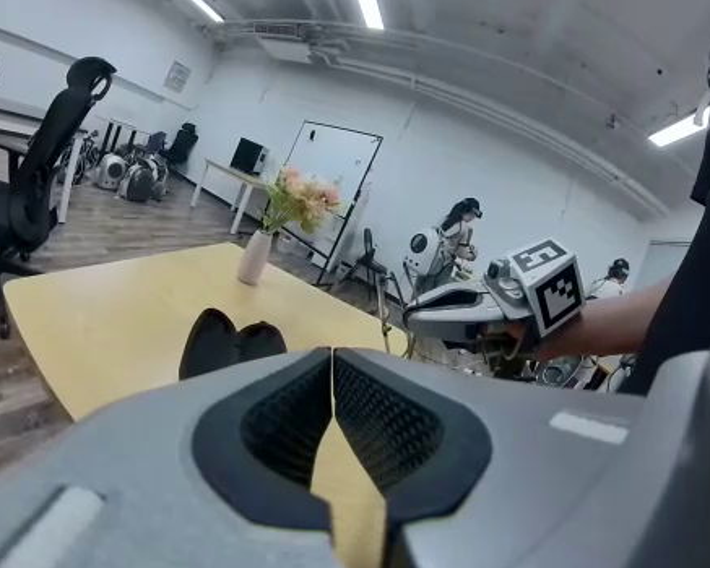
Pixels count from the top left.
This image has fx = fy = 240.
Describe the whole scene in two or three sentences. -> A light yellow table in a white-walled room holds a vase of pink and cream flowers and an open black case. A second hand-held gripper with black-and-white square markers is at the right, held by a person's arm. Behind are desks, office chairs, a whiteboard, a monitor and people wearing headgear and white backpack-like equipment.
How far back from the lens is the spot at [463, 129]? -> 9.3 feet
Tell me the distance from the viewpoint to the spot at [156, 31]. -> 6.5 feet
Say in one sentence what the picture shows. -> The picture shows a gripper's view of a yellow table with a flower vase and an open black case, in a workroom where people are using similar equipment.
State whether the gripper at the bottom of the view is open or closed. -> Closed, with the fingertips touching or nearly so.
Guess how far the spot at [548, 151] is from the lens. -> 8.7 feet
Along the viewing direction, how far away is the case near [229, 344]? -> 1.1 feet
